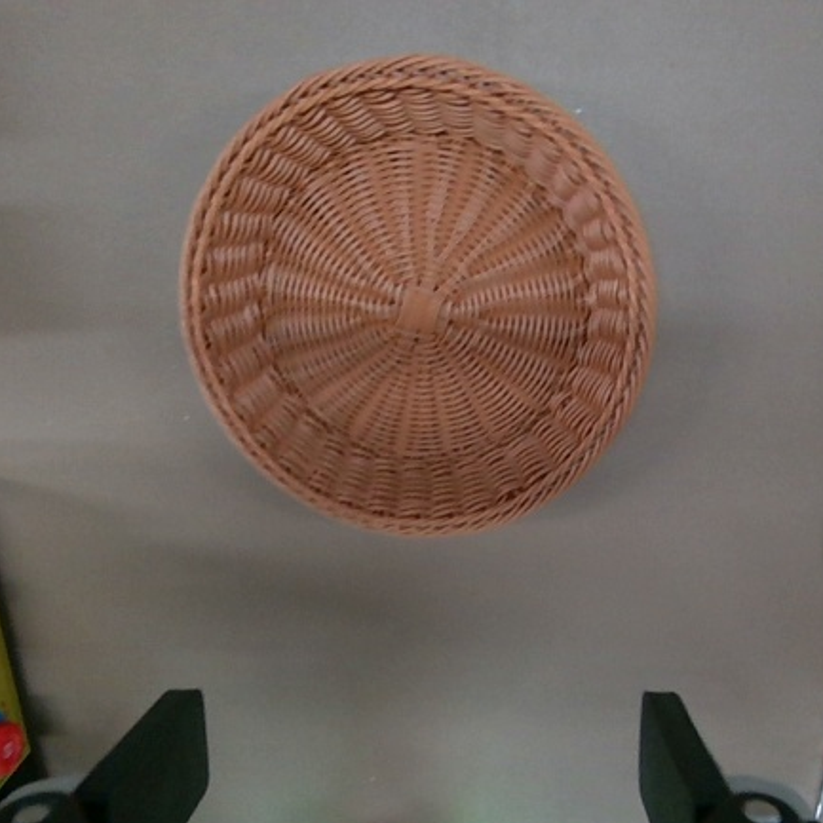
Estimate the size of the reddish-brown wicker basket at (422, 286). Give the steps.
Physical span: about 28.9 cm
Edge pixels: (419, 57), (419, 533)
Apparent span = 533 - 57 = 476 px
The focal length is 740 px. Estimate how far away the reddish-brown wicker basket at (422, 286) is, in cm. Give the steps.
Depth = focal length * physical span / apparent span = 740 * 28.9 / 476 = 44.9 cm
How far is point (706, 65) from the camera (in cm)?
44.9
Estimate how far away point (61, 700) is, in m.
0.64
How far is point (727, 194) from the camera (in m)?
0.47
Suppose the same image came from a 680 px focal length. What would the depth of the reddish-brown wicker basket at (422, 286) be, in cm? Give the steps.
Depth = focal length * physical span / apparent span = 680 * 28.9 / 476 = 41.3 cm
